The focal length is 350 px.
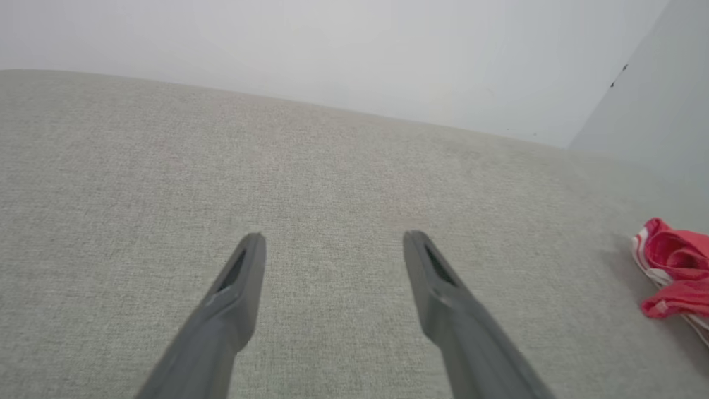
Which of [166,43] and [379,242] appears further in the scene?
[166,43]

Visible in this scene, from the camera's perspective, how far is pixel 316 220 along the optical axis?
257mm

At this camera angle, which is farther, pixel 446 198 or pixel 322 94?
pixel 322 94

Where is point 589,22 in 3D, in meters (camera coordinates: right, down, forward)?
(0.427, -0.321, 0.632)

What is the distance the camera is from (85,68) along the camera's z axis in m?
0.508

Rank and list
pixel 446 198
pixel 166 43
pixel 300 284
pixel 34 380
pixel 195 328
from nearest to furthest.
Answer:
1. pixel 195 328
2. pixel 34 380
3. pixel 300 284
4. pixel 446 198
5. pixel 166 43

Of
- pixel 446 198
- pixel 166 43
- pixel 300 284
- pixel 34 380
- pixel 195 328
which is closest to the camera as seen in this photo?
pixel 195 328

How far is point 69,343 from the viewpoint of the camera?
15.8 cm

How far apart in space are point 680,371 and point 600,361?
0.071m

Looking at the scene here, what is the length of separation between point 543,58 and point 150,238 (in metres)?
0.720

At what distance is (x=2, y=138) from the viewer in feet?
0.834

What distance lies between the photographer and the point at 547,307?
253 millimetres

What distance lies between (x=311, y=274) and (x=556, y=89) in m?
0.707

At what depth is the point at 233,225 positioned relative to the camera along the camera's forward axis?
0.772ft

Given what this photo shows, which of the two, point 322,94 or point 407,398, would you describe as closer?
point 407,398

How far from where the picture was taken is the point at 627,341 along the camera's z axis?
25.1 cm

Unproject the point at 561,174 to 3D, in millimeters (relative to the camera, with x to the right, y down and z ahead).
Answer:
(251, -31, 432)

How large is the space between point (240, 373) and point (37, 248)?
0.140 m

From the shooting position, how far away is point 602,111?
76.9 centimetres

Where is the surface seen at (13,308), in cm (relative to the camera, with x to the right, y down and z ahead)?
(-17.0, 5.5, 16.2)

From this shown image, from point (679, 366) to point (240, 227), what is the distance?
32.5 cm

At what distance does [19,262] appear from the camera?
0.180m

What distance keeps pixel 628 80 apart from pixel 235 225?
0.865 m
